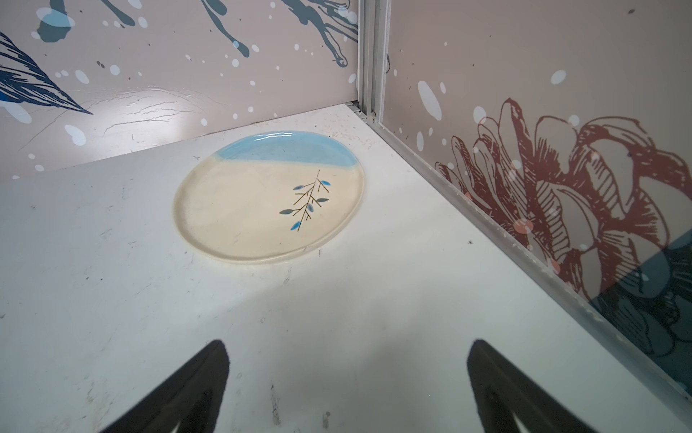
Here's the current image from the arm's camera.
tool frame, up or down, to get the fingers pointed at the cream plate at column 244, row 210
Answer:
Down
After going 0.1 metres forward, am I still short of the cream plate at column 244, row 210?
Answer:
Yes
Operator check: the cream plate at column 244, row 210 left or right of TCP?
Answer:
Left
